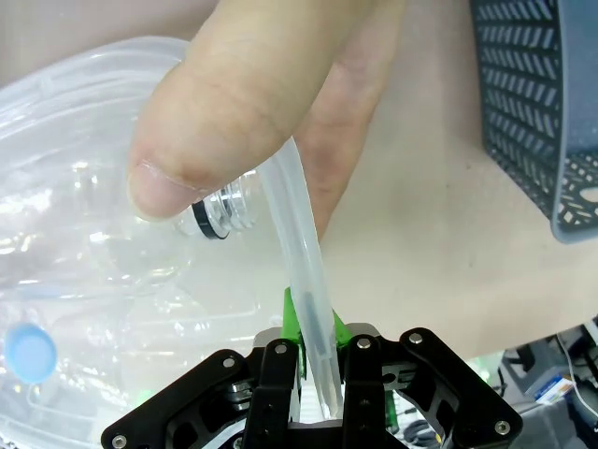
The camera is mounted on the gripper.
From where the picture was taken, the spot at (x=387, y=136) is about 27.0 centimeters away.
The straight-line distance between the spot at (x=488, y=238) and the spot at (x=452, y=181) is 8.1 centimeters.
Comparing how far the spot at (x=565, y=193) and the spot at (x=452, y=181) are from the camera, the farther is the spot at (x=452, y=181).
The actual distance between the spot at (x=585, y=208) and the spot at (x=387, y=136) is close to 17.1 centimeters.
The image puts the spot at (x=488, y=238) at a depth of 31.5 centimeters.
The camera sees the spot at (x=585, y=208) at a depth of 18.3 centimeters.
Between the spot at (x=565, y=193) and the spot at (x=457, y=283), the distance is 16.8 centimeters.
